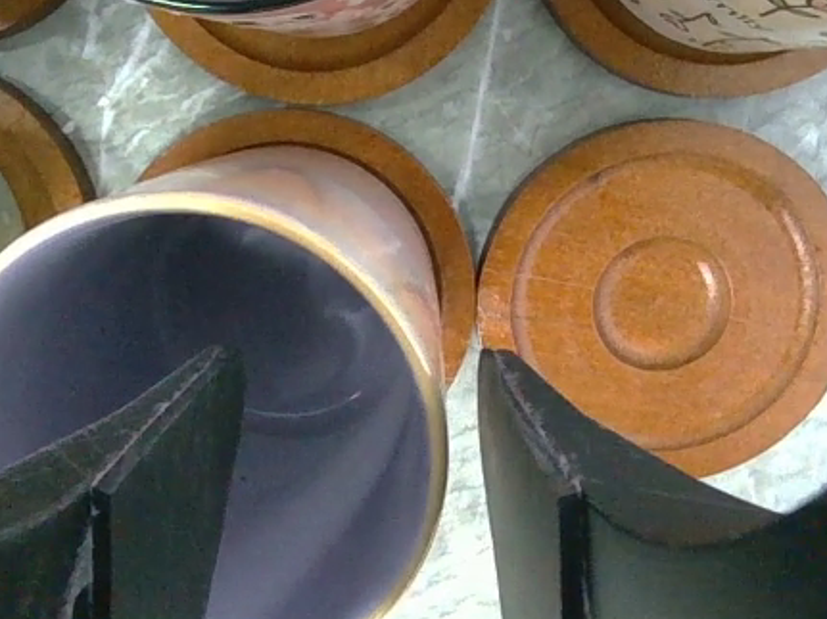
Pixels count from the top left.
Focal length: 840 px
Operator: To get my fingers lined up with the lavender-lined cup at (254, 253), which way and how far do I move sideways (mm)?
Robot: Left by 35 millimetres.
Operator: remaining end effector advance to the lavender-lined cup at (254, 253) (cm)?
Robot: Roughly 7.8 centimetres.
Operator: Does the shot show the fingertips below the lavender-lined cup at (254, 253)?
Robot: Yes.
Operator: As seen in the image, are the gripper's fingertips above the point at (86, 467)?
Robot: Yes.
